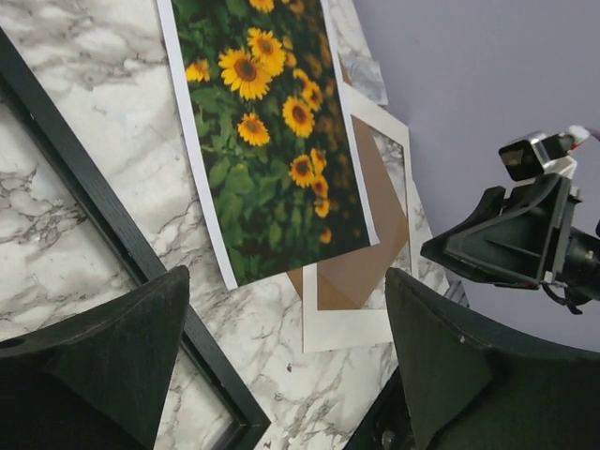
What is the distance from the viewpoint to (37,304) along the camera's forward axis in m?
0.26

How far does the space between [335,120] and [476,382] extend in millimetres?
523

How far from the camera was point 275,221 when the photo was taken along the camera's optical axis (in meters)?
0.44

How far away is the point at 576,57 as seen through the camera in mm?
545

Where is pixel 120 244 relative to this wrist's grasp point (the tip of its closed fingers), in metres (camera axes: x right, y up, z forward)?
(-0.137, 0.007, 0.138)

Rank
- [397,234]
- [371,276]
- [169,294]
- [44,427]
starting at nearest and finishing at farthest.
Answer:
[44,427]
[169,294]
[371,276]
[397,234]

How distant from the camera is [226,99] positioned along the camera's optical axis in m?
0.41

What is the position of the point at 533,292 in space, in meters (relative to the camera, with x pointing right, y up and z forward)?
(0.452, -0.124, 0.713)

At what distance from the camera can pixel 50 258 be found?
27.0cm

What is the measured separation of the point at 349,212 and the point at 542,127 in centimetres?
35.9

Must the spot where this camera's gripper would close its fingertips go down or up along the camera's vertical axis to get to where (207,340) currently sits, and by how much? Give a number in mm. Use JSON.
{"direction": "down", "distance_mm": 80}

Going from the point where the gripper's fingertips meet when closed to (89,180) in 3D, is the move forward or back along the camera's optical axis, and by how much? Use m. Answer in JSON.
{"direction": "forward", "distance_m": 0.126}

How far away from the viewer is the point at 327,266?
1.619 ft

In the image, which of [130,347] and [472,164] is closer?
[130,347]

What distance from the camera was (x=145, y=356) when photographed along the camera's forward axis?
4.16 inches

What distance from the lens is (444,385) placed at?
3.34 inches

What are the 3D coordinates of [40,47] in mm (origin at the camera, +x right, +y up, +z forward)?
(-208, 144, 288)

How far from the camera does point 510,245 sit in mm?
308

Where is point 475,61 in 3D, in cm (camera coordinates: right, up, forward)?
(29.3, 28.6, 61.9)

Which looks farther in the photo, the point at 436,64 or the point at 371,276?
the point at 436,64

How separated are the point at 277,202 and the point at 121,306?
1.143ft

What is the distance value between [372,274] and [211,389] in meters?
0.31

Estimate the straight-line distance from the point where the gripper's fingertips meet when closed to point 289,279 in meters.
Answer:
0.30

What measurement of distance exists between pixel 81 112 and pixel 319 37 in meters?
0.38

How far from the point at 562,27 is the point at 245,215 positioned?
55.0cm

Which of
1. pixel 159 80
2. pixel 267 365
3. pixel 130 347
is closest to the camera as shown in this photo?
pixel 130 347

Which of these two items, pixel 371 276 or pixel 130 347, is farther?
pixel 371 276
